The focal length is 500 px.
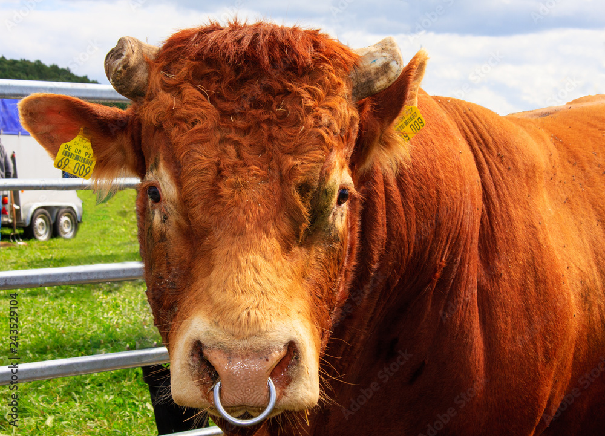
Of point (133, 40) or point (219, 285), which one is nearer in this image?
point (219, 285)

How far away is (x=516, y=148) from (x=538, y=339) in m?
1.13

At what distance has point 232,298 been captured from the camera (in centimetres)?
165

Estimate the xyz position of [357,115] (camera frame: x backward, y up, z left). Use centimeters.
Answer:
(-225, 47, -25)

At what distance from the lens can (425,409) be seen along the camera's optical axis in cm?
260

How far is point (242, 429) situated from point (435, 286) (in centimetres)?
121

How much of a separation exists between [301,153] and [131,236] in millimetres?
15466

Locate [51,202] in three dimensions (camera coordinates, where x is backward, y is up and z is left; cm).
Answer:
(-1680, 53, 850)

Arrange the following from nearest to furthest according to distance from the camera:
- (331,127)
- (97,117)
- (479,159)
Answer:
(331,127) → (97,117) → (479,159)

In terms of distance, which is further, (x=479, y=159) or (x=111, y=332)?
(x=111, y=332)

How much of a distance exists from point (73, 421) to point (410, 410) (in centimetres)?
288

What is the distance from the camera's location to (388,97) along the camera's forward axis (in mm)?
2314

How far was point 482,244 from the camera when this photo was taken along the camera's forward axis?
9.00ft

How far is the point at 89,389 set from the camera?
4.60m

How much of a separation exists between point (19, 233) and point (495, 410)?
1772 cm

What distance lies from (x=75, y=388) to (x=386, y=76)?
4.12 metres

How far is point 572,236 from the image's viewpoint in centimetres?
302

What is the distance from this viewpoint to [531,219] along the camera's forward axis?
283 centimetres

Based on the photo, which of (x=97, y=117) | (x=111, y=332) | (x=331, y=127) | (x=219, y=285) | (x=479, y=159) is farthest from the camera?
(x=111, y=332)

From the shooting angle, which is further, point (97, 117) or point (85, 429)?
point (85, 429)

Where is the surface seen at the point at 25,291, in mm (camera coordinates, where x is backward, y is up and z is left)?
(-8859, -1306, 4939)

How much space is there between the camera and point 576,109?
13.2ft

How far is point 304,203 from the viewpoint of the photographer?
1.93 metres
